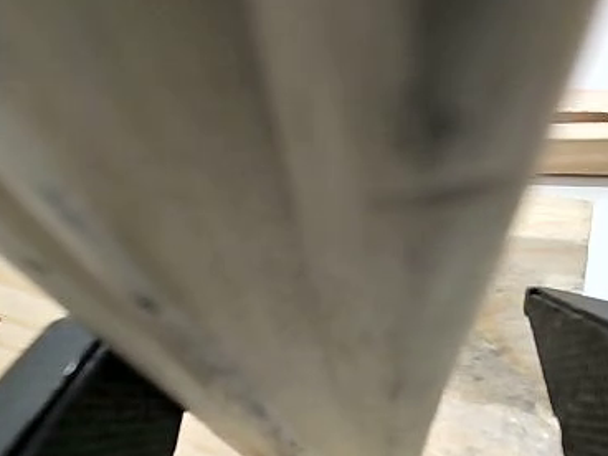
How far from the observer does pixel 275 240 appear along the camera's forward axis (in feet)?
0.142

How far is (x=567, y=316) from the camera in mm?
75

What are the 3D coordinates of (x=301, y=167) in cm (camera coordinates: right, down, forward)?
(0.0, -0.5, 4.2)

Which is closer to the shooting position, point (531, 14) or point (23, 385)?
point (531, 14)

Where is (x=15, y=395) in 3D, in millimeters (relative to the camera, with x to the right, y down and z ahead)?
(-33, 20, 61)

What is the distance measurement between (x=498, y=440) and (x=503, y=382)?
0.051 feet

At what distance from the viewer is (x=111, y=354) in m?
0.067

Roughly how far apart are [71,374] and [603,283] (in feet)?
0.532

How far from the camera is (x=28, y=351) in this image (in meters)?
0.068

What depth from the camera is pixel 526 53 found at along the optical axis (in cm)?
4.2

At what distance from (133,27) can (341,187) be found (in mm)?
21

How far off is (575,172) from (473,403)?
0.446 feet

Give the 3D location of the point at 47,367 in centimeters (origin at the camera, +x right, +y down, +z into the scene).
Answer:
(-3.1, 1.7, 6.4)

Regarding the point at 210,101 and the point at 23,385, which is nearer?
the point at 210,101

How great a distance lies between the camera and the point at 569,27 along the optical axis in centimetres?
4.2

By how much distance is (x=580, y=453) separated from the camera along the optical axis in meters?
0.070

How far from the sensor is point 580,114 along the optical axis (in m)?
0.212

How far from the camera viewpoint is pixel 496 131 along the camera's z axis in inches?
1.73

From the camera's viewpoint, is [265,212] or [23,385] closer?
[265,212]

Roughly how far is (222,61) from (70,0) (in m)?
0.013
